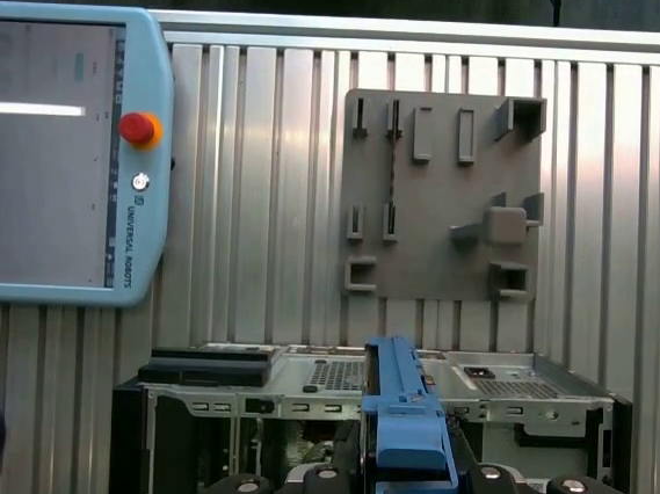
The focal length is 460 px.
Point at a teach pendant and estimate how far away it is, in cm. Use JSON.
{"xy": [70, 152], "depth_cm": 44.7}
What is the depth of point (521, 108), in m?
0.461
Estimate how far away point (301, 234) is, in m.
0.483
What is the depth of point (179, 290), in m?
0.480
